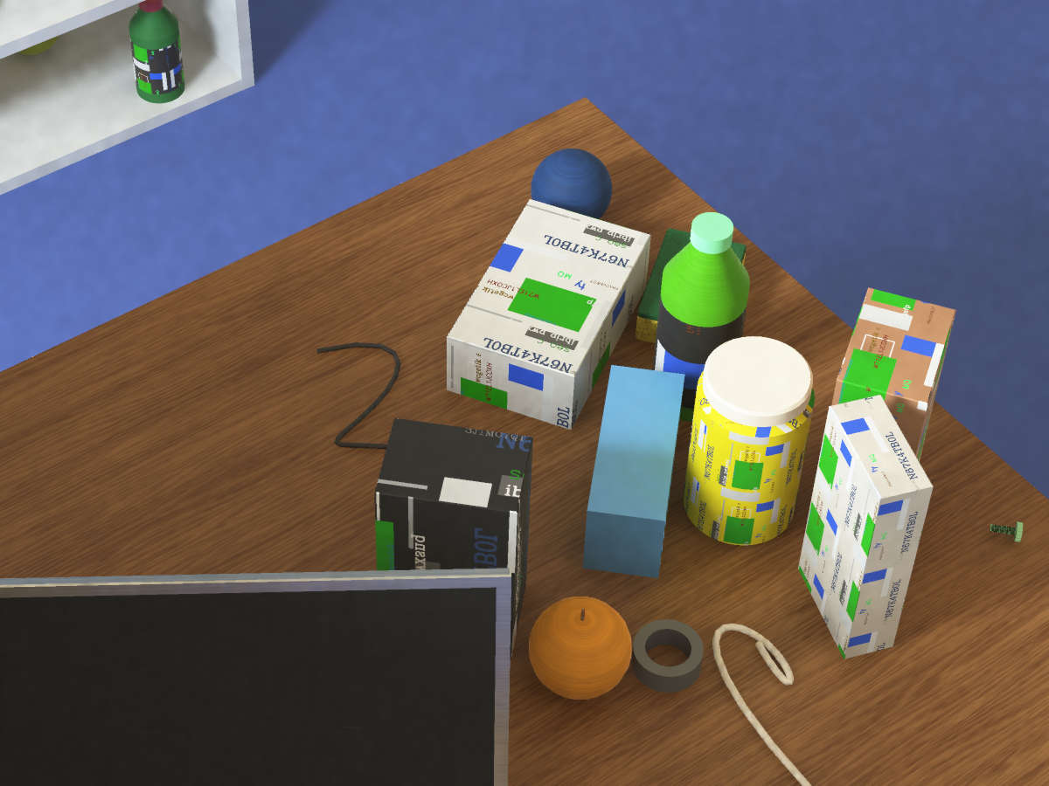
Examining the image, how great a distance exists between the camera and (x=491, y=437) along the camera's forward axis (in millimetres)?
1486

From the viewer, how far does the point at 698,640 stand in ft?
5.100

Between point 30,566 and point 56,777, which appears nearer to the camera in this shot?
point 56,777

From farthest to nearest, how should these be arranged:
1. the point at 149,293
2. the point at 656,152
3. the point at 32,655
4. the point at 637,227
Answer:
the point at 656,152
the point at 149,293
the point at 637,227
the point at 32,655

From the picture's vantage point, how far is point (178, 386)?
67.98 inches

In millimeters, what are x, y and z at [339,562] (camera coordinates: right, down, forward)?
(-133, 122, 1616)

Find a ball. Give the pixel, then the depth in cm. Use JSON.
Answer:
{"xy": [573, 182], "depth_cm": 180.8}

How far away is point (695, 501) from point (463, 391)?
0.698 feet

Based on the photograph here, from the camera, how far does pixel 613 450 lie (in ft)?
5.279

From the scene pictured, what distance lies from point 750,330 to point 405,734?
0.526m

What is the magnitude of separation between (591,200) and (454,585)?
0.554m

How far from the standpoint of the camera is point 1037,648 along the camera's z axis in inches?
62.27

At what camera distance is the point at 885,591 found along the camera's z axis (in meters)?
1.523

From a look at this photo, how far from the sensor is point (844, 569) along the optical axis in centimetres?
153.2

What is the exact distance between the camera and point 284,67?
293.3cm

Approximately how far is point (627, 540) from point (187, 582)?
376mm

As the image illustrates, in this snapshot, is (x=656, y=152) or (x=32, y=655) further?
(x=656, y=152)

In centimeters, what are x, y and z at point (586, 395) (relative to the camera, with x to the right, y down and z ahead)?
(4.7, 0.2, 172.0)
